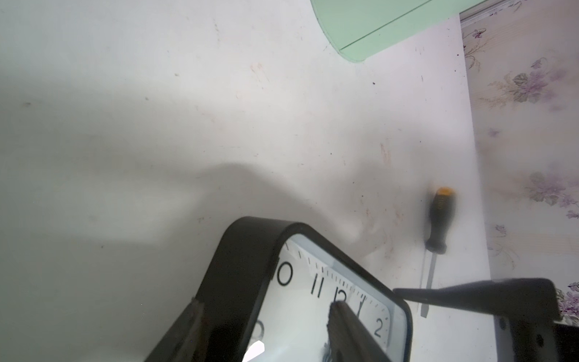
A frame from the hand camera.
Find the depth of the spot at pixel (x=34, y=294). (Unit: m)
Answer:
0.078
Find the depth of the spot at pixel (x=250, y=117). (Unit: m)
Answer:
0.144
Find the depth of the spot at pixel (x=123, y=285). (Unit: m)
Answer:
0.096
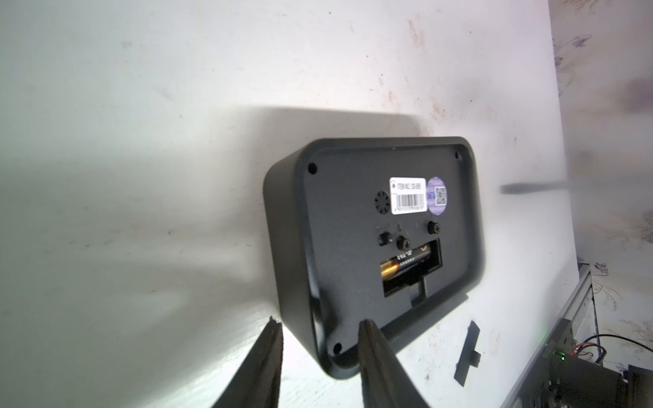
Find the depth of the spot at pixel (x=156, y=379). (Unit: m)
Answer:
0.097
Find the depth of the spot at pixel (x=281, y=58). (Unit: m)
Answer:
0.131
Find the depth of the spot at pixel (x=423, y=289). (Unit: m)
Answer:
0.136
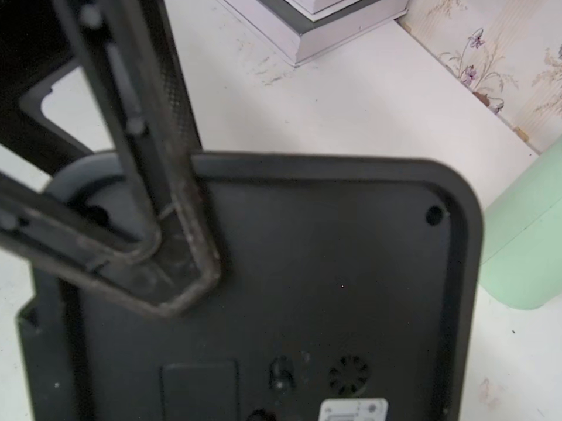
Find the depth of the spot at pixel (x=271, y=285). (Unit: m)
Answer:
0.087
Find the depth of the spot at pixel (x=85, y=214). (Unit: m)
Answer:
0.081
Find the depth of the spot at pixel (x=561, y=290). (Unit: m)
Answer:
0.331
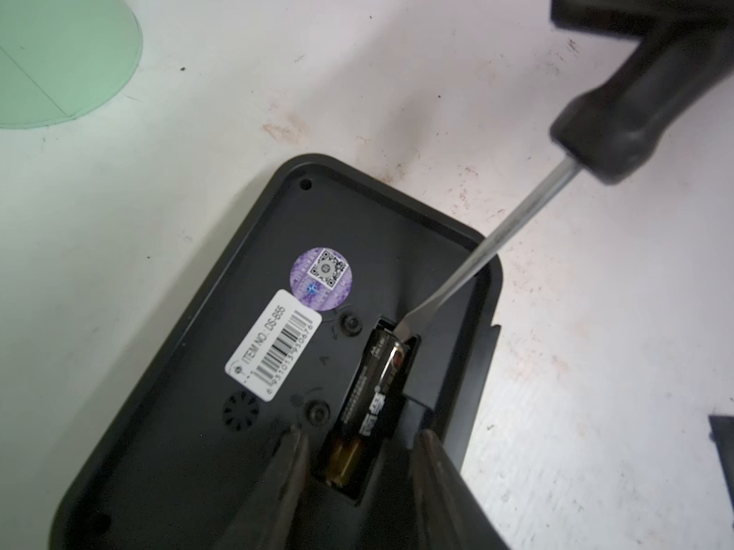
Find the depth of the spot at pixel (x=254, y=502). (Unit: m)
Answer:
0.067
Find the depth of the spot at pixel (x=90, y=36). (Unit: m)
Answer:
0.147
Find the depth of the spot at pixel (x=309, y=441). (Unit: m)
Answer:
0.100
